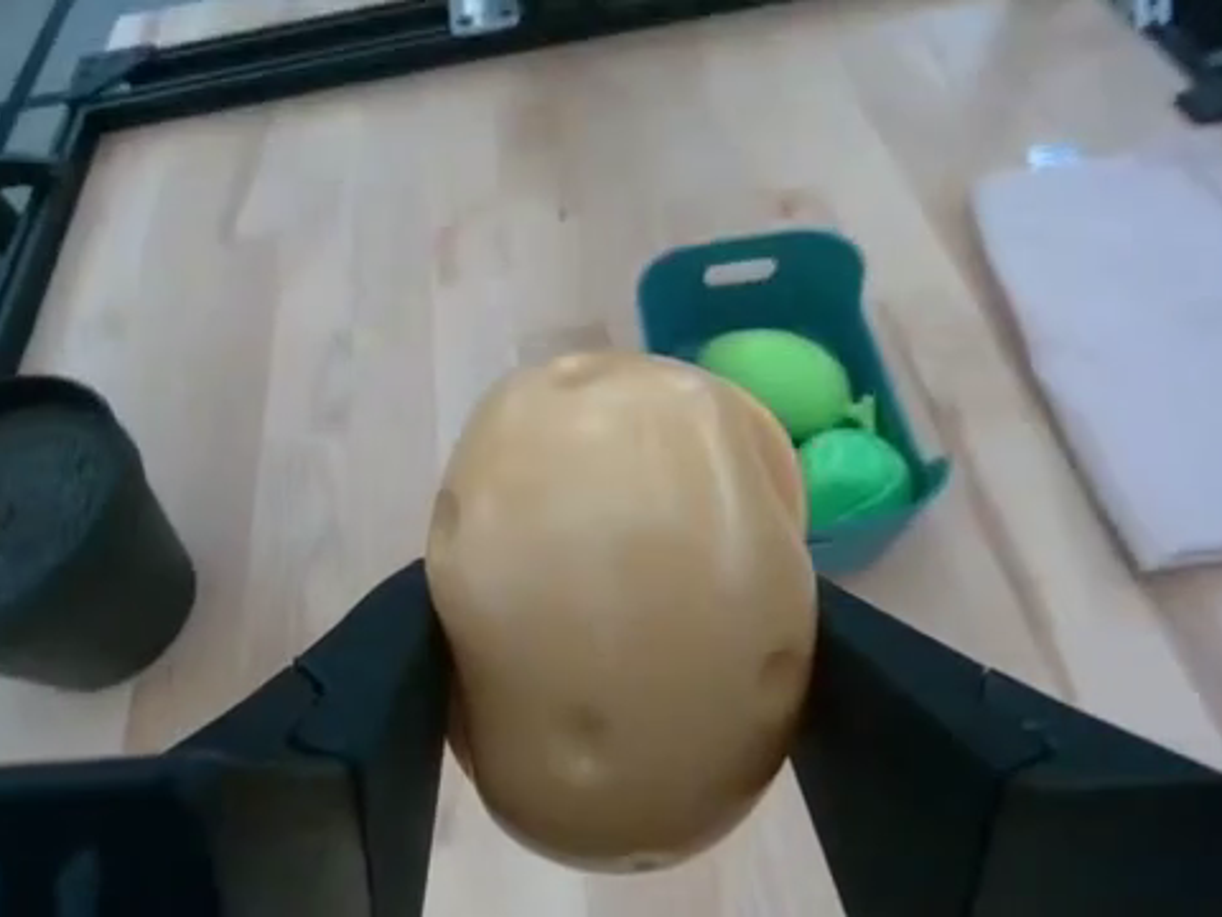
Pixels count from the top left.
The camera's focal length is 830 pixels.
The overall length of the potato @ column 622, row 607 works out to 5.5 centimeters.
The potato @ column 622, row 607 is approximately 3.9 centimeters in width.
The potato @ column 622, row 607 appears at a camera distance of 7.9 centimeters.
